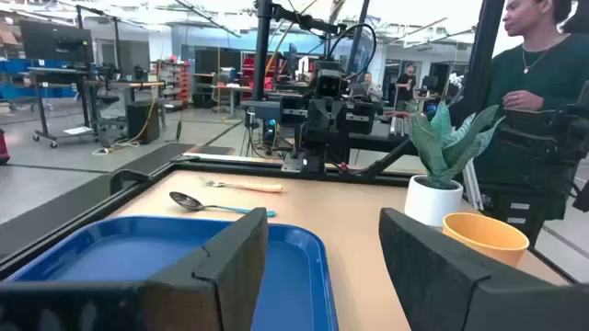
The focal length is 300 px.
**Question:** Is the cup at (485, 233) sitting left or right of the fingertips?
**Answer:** right

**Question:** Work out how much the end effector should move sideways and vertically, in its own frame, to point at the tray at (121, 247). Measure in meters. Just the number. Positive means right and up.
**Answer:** (-0.276, -0.211)

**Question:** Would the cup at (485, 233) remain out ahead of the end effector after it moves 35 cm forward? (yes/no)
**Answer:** no

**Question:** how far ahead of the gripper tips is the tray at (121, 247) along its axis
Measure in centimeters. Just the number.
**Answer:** 28.2

